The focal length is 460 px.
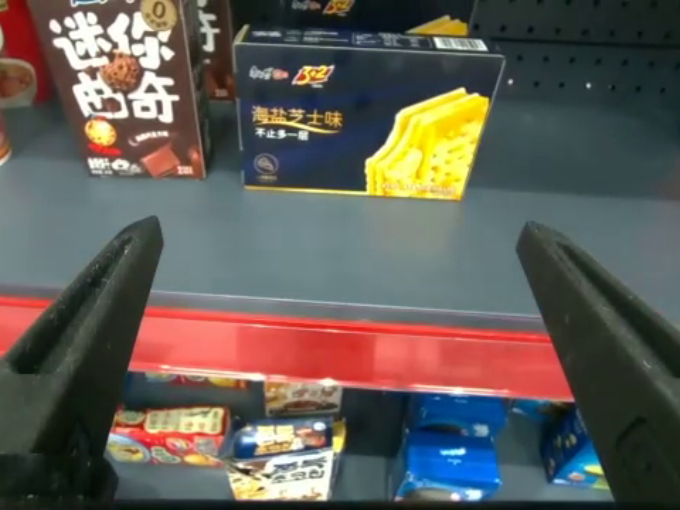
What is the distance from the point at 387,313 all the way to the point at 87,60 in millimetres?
223

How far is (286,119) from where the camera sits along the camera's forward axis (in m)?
0.284

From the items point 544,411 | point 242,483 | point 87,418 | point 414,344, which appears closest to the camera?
point 87,418

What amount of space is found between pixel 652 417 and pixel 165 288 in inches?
8.86

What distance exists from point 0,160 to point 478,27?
40.1 cm

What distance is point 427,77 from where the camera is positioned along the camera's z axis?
0.893 feet

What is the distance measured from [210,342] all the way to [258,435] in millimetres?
236

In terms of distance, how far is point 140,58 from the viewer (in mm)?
258

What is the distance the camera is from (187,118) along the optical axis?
0.941 ft

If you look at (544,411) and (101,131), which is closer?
(101,131)

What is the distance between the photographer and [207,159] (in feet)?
1.051

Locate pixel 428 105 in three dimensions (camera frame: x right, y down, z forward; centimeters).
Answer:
(5.3, -8.9, 28.4)

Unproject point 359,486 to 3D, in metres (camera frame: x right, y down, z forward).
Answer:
(0.023, 0.277, 0.555)

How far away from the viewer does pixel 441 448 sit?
0.484 meters

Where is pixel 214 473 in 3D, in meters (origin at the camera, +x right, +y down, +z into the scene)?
(-0.150, 0.264, 0.546)

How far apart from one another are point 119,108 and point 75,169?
2.77 inches

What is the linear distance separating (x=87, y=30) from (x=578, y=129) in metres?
0.394

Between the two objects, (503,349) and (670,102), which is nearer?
(503,349)

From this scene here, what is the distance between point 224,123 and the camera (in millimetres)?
372

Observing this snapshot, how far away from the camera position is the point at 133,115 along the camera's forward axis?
11.07 inches

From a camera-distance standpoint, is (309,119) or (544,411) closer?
(309,119)

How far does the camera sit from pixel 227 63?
38.3 centimetres

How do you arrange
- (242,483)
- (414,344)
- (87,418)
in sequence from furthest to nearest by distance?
(242,483)
(414,344)
(87,418)
